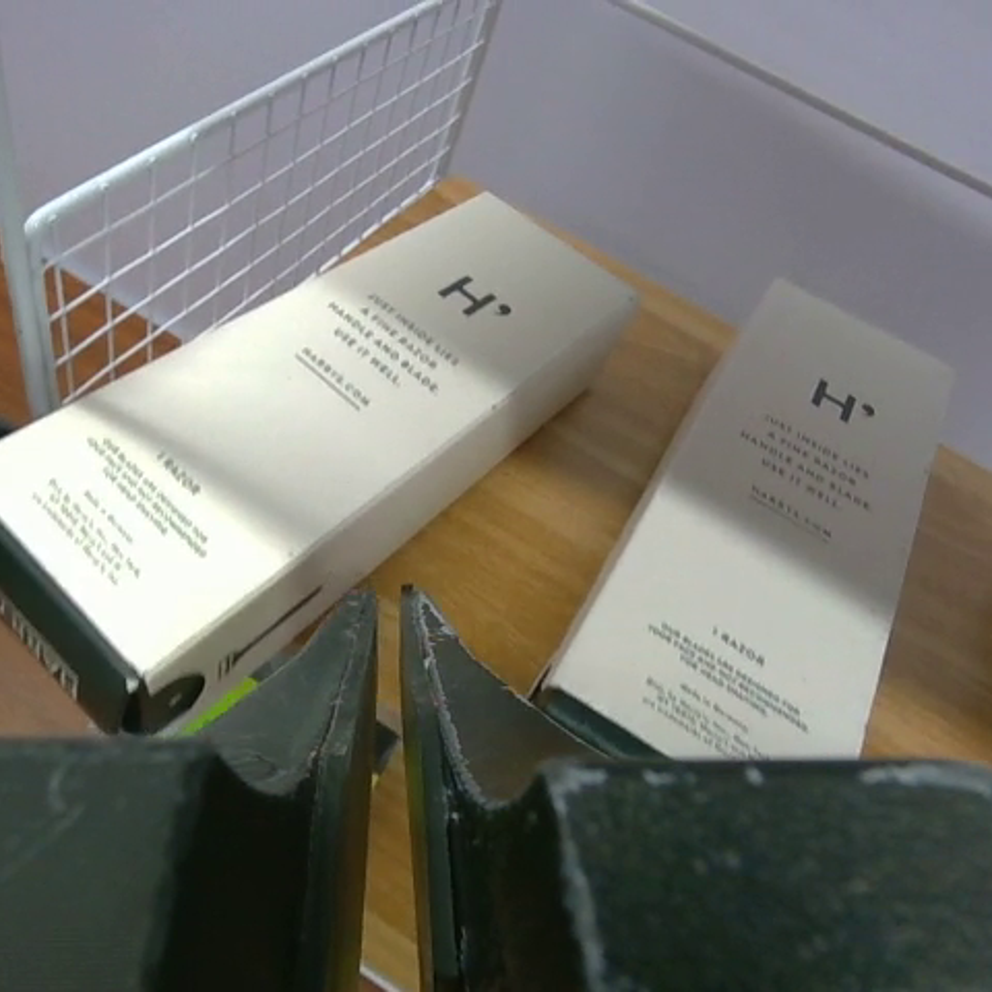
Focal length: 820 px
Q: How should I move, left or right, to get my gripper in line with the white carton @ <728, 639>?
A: Right.
